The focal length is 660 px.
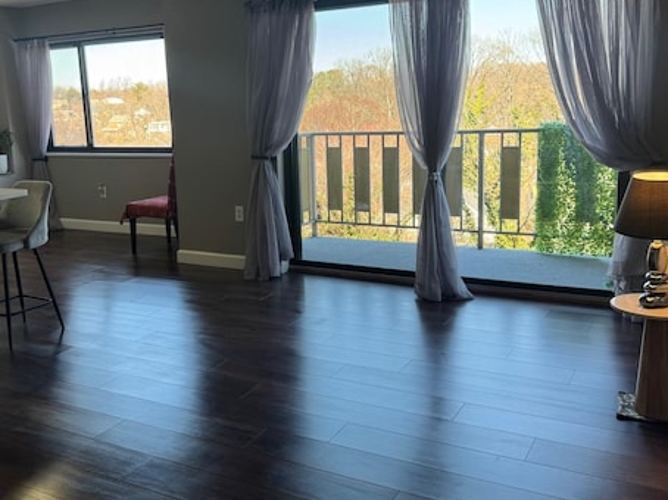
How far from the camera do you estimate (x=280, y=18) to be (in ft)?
16.0

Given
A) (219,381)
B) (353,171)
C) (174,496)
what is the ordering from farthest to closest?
(353,171) > (219,381) > (174,496)

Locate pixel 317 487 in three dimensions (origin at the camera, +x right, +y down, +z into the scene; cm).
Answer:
(-6, 86, 244)

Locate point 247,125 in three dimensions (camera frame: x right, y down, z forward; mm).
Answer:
(-691, -998, 5260)

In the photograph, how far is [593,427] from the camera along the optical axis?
9.46ft

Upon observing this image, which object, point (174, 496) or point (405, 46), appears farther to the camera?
point (405, 46)

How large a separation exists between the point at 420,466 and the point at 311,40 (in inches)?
131

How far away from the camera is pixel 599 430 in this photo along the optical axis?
113 inches

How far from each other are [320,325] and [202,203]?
2018 millimetres

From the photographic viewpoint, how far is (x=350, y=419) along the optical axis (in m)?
2.95

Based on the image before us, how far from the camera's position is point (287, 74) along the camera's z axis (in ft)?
16.2

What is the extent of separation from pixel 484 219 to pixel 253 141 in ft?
6.45

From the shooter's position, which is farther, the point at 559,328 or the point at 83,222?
the point at 83,222

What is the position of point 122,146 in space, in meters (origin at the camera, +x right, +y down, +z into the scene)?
(-2.32, -1.14, 7.11)

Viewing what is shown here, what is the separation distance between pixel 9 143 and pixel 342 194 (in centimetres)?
406

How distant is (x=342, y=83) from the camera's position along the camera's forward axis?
5.24 metres

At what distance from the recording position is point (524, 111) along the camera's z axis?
5.00 m

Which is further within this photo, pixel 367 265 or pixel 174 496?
pixel 367 265

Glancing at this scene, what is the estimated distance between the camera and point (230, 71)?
17.3 ft

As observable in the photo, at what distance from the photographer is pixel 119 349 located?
380 cm

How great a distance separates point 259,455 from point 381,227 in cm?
335

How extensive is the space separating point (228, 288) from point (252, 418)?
2158 millimetres

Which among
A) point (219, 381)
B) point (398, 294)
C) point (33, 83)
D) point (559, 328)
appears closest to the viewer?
point (219, 381)
